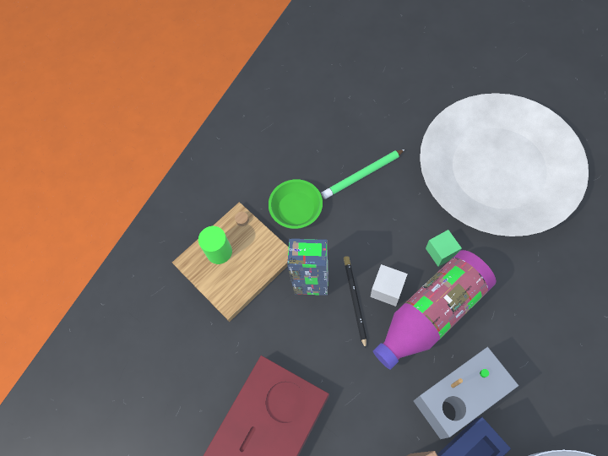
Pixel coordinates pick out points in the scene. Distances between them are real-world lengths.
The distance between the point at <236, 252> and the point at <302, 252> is 5.9 inches.
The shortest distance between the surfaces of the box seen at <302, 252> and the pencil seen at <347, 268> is 0.9 inches.
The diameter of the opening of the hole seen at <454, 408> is 1.0 inches.
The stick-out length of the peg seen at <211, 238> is 1.9 inches.
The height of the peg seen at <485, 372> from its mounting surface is 0.3 inches.
